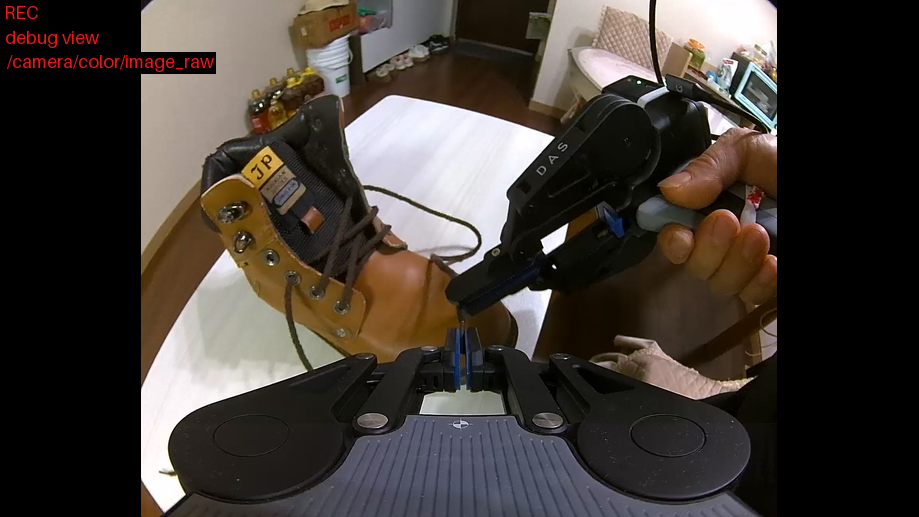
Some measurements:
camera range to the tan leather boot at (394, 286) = 0.227 metres
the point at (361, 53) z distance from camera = 1.775 metres
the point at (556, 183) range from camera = 0.138 metres
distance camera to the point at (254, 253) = 0.165 metres
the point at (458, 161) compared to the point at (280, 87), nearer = the point at (458, 161)
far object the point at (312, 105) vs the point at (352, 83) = the point at (352, 83)
